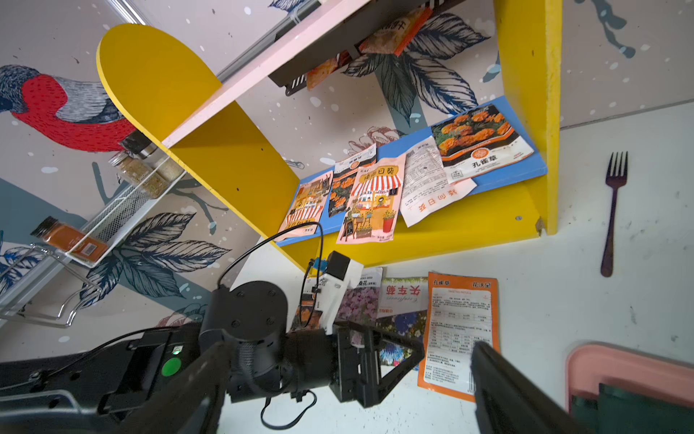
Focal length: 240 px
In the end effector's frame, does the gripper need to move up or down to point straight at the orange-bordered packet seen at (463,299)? down
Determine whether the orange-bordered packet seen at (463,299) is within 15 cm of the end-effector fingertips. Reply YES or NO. NO
